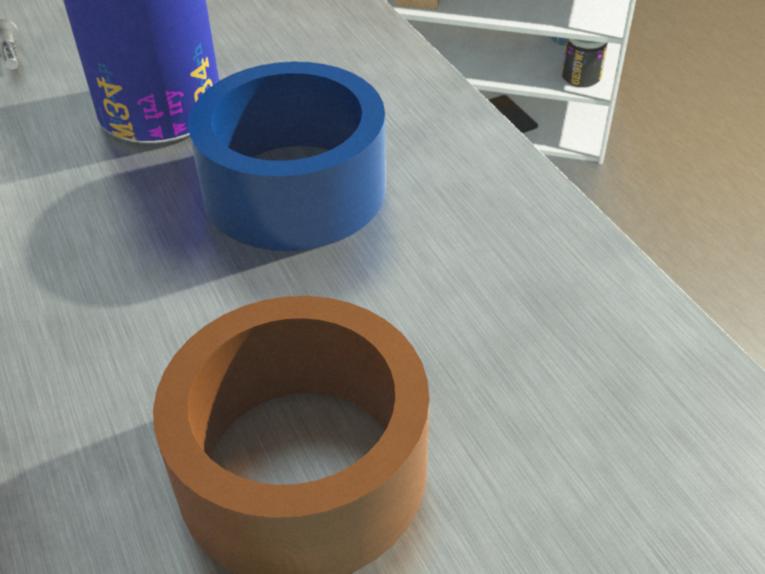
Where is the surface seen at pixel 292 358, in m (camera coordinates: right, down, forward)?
(-0.038, 0.030, 0.374)

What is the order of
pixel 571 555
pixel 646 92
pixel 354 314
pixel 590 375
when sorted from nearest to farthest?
pixel 571 555
pixel 354 314
pixel 590 375
pixel 646 92

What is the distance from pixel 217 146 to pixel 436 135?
140 mm

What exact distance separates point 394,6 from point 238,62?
136.1 cm

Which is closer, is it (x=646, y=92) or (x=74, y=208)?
(x=74, y=208)

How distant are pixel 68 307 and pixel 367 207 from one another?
154 millimetres

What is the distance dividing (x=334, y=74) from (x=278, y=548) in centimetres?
26.5

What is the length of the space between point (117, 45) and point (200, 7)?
5.0 cm

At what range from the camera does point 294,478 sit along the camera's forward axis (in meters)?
0.361

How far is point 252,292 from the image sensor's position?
1.424 ft

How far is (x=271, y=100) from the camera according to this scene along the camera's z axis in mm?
491

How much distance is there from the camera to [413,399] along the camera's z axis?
328 millimetres

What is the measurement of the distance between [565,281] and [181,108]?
23.3 centimetres

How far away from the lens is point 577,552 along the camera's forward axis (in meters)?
0.337

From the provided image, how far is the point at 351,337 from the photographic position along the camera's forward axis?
1.168 feet

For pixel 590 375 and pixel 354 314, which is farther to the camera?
pixel 590 375

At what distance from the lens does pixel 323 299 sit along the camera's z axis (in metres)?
0.364

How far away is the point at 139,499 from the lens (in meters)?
0.356

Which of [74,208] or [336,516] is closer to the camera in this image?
[336,516]

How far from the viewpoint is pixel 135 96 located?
491 mm

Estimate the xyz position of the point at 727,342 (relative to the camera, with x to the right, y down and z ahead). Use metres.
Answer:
(0.156, 0.025, 0.408)

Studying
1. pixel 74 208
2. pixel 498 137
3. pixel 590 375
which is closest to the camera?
pixel 590 375

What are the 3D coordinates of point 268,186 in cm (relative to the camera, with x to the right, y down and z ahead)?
(-5.4, -4.7, 42.5)
